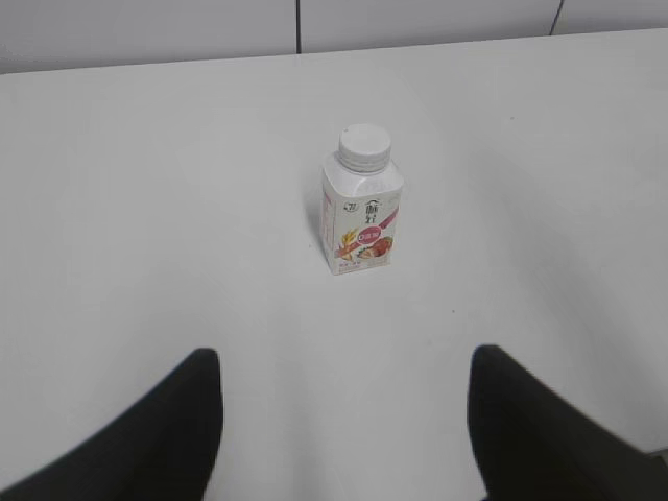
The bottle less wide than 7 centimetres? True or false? true
